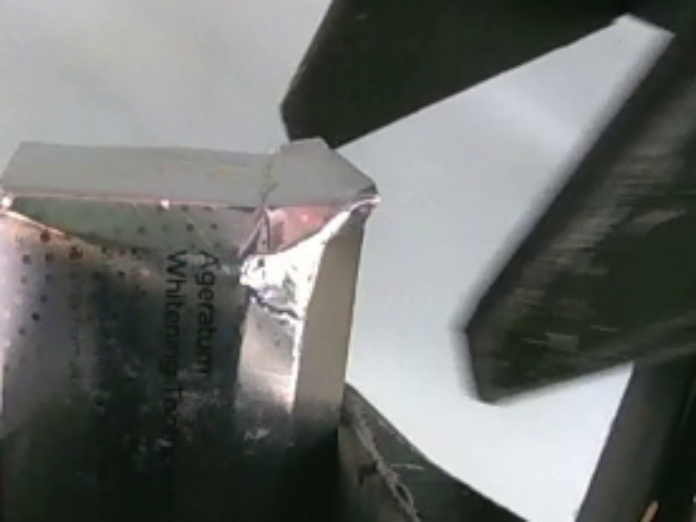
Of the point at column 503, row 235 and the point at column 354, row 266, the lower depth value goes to the point at column 354, row 266.
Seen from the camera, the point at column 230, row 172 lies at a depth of 0.129 m.
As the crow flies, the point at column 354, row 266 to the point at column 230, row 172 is 0.021 m.
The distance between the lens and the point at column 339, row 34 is 0.204 m.
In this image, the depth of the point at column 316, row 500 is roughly 0.127 m.
